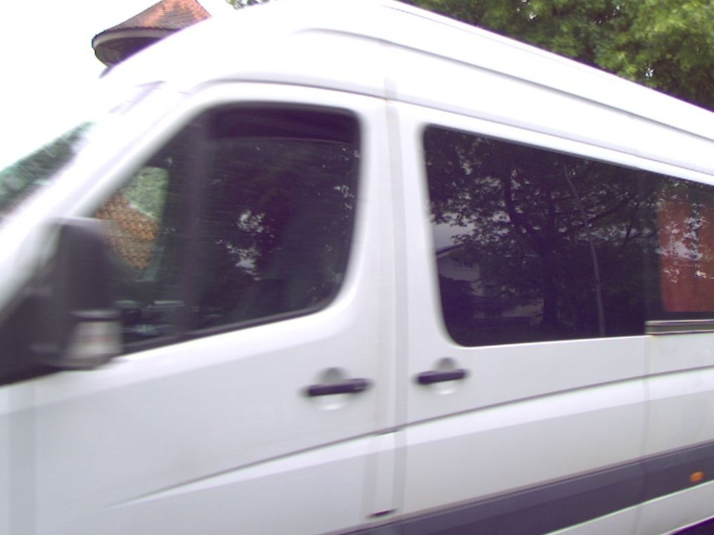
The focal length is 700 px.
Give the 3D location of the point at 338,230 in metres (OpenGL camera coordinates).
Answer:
(-0.06, 0.11, -2.29)

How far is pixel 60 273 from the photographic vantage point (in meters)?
1.64

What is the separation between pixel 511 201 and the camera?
2.78 metres

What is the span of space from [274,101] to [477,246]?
0.88 m

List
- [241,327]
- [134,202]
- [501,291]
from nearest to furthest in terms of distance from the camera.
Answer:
[134,202]
[241,327]
[501,291]

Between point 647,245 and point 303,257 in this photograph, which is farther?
point 647,245

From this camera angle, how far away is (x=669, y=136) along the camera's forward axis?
3.52m

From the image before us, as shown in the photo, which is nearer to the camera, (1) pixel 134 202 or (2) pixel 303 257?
(1) pixel 134 202

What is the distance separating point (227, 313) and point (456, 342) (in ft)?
2.84

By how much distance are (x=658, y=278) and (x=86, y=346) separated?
261 centimetres

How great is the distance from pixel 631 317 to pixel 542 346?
2.06ft

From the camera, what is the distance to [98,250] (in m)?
1.85

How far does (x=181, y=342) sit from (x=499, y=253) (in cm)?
119

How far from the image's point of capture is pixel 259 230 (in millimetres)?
2143

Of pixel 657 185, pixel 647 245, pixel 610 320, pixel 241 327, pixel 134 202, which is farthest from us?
pixel 657 185

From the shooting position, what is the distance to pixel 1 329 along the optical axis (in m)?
1.67

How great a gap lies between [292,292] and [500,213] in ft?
3.55

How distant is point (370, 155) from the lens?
2376mm

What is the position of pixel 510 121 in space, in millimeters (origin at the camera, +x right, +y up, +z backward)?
(613, 556, -2774)

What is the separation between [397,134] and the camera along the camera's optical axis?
2427 mm

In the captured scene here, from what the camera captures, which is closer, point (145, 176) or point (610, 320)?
point (145, 176)

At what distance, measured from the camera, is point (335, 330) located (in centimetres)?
217

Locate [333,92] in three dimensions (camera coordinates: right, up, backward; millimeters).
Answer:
(-74, 545, -2299)
